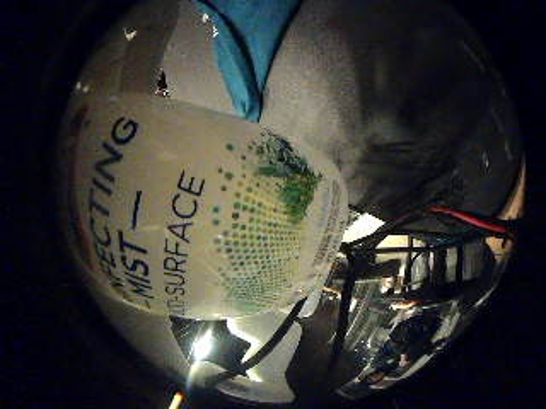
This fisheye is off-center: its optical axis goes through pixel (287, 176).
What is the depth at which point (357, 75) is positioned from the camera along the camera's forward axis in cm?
11.1

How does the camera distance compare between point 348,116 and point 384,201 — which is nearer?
point 348,116

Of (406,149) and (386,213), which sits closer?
(406,149)

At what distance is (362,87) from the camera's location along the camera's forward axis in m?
0.12

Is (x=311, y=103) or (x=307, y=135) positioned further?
(x=307, y=135)

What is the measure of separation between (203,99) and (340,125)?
360mm

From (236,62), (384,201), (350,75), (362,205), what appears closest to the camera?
(350,75)

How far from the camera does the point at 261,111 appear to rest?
21.5cm

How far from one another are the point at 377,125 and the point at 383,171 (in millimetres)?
69

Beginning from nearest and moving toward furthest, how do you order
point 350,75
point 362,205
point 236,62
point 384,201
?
1. point 350,75
2. point 236,62
3. point 384,201
4. point 362,205

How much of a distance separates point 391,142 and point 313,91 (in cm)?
12.1

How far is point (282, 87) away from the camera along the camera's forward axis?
0.17 metres

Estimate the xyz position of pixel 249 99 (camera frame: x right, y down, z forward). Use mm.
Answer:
(-62, -111, 175)

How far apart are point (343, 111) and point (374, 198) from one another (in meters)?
0.15

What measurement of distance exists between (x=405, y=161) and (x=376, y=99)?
0.09 metres

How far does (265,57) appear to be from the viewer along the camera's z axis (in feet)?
0.45

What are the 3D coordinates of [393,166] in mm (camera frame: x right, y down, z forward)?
(144, -9, 149)

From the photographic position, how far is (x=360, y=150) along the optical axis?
16.6 cm

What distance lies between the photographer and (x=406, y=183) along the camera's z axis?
0.15 metres

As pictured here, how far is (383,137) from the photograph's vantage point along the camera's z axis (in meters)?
0.14

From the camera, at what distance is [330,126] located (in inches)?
6.70

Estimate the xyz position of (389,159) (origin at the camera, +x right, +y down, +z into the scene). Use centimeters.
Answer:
(13.6, -1.8, 14.7)

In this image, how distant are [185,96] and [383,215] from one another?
0.67 m
